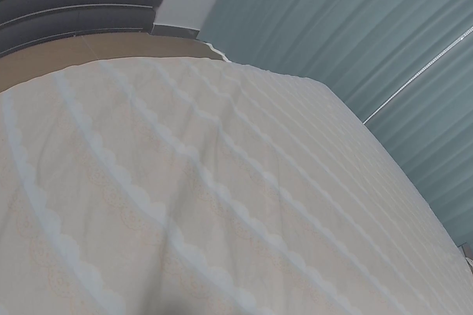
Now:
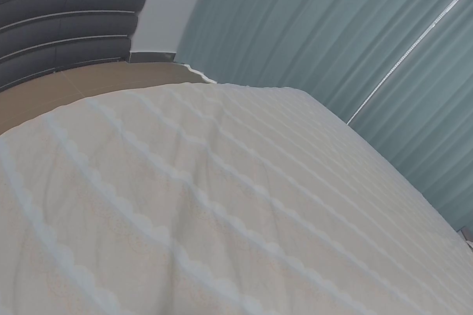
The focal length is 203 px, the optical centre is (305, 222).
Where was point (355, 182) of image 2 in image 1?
[366, 183]
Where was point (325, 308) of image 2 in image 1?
[321, 310]
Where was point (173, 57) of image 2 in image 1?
[196, 34]
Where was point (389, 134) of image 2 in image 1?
[403, 140]
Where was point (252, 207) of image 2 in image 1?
[259, 194]
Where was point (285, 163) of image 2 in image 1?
[298, 153]
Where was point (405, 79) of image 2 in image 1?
[427, 87]
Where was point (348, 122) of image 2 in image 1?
[364, 122]
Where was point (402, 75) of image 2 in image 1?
[425, 83]
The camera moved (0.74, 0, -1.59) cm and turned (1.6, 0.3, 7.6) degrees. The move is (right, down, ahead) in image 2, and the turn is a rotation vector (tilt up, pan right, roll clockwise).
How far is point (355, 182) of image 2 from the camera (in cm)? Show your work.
Match in image 1: (366, 183)
Lens distortion: small
Corrected for the turn = (366, 183) rotated by (-1.6, -0.3, -7.6) degrees = (359, 181)
Shift in x = 359 − 355 = 4 px, too small to triangulate
Depth ≈ 54.7 cm
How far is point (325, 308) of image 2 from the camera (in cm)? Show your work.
Match in image 1: (321, 310)
Lens distortion: too large to triangulate
Depth ≈ 23.2 cm
